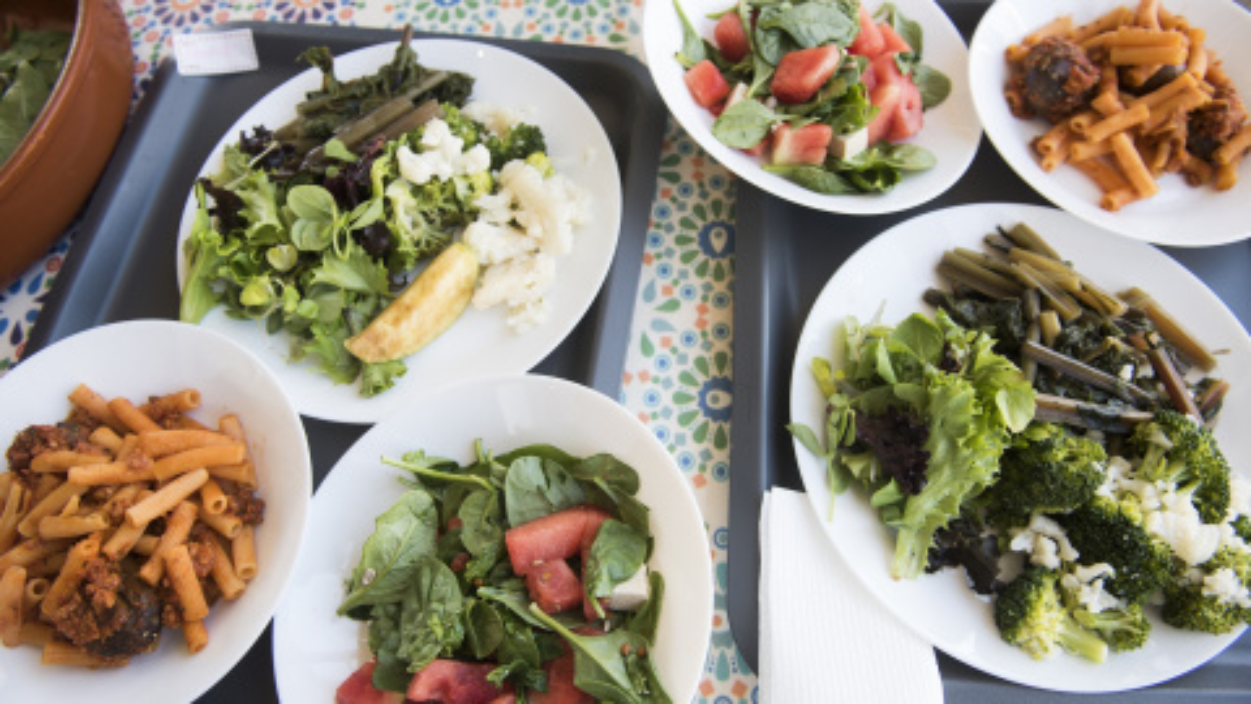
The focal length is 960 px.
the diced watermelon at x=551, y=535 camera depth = 20 in
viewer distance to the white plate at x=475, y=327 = 24 in
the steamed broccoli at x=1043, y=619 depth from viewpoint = 20 in
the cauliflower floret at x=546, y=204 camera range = 24 in
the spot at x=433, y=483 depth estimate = 21 in
